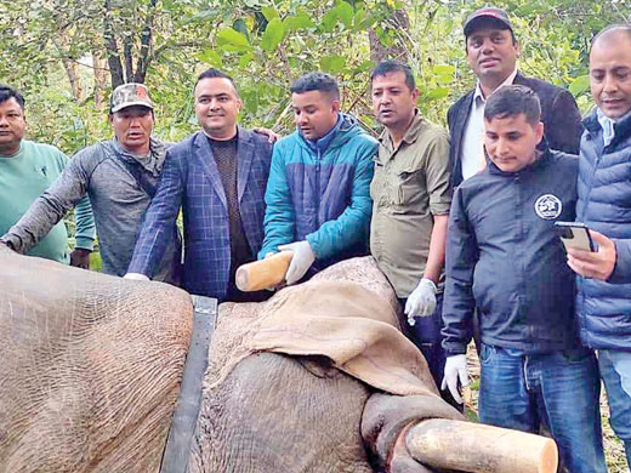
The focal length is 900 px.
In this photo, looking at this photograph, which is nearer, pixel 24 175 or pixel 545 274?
pixel 545 274

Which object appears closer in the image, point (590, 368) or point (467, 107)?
point (590, 368)

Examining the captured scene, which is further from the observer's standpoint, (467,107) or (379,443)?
(467,107)

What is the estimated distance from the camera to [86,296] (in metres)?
3.13

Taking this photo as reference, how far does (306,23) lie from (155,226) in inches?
77.3

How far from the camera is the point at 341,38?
6480 millimetres

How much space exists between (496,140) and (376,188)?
866mm

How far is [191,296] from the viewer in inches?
133

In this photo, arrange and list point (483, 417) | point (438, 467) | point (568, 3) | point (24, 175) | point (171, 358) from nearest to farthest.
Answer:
point (438, 467), point (171, 358), point (483, 417), point (24, 175), point (568, 3)

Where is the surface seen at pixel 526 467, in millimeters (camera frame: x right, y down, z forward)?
(516, 567, 2158)

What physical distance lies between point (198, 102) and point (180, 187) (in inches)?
18.0

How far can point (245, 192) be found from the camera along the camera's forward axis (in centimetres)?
446

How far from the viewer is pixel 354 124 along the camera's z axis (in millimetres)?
4595

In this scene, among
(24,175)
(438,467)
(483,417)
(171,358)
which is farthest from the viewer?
(24,175)

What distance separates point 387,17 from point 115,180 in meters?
2.55

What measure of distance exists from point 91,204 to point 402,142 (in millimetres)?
1571

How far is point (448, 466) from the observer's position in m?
2.41

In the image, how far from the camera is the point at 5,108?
171 inches

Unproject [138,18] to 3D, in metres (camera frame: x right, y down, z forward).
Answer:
(-1.83, -2.26, 9.61)

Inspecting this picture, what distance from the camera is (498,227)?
342 centimetres

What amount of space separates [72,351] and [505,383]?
1.62m

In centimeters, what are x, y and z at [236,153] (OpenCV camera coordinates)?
(-39, -41, 455)

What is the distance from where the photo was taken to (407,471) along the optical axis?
2537 mm
